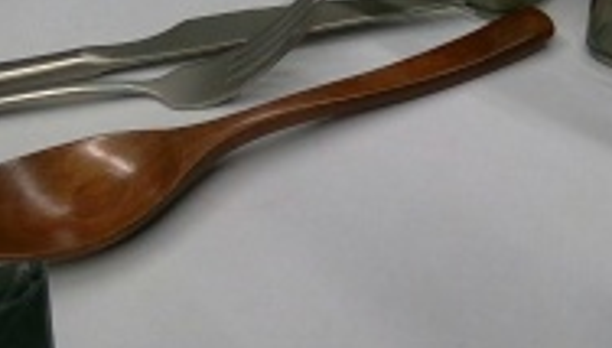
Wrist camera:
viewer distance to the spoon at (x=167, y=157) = 191 mm
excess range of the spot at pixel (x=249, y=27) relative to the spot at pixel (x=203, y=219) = 53 mm
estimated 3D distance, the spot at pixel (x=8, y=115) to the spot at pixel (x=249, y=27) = 84 mm
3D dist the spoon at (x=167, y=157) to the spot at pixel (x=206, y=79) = 43 mm
